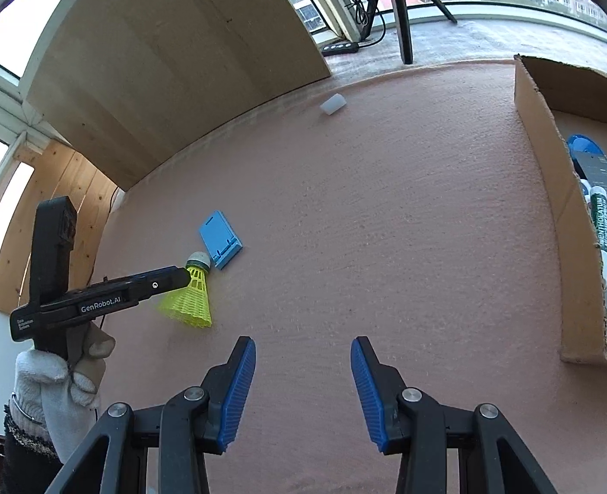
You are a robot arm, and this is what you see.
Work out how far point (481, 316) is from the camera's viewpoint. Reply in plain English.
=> I'd say 0.148m.
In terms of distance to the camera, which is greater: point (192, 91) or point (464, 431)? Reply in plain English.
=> I'd go with point (192, 91).
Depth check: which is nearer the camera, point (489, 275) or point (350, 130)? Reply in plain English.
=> Point (489, 275) is closer to the camera.
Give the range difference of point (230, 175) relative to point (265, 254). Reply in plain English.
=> Point (230, 175) sits 0.081m further back.
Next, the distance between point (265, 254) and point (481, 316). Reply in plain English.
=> roughly 0.196m
